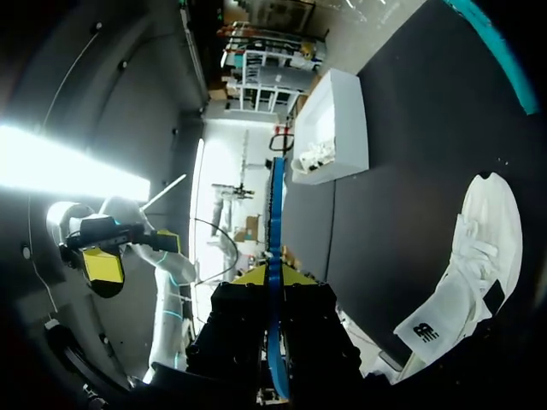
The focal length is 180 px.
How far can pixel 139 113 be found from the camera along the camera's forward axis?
2.440 metres

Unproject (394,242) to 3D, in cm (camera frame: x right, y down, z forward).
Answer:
(23.2, 7.9, 29.0)

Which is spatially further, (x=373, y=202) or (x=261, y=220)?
(x=261, y=220)

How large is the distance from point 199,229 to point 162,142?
2.463m

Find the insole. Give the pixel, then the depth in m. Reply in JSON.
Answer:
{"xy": [273, 248], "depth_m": 0.101}

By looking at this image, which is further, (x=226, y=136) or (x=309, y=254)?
(x=226, y=136)

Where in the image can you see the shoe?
(470, 257)

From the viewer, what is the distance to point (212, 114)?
4562 millimetres

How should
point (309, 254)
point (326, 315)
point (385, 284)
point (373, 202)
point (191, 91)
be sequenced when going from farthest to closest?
point (191, 91), point (309, 254), point (373, 202), point (385, 284), point (326, 315)

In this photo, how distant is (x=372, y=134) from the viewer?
37.5 cm

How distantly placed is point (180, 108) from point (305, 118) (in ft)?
16.533

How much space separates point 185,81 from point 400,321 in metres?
5.102

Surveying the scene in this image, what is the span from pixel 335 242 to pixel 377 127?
0.358 meters

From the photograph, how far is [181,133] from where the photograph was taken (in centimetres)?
441.3

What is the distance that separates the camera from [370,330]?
0.291 m

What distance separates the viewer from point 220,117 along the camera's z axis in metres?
4.590

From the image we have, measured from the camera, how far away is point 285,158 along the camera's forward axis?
1.442 m

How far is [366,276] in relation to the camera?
36.1cm

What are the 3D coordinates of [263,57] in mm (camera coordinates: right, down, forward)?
(-204, -2638, 2544)

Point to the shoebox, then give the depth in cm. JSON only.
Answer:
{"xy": [350, 128], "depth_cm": 38.3}
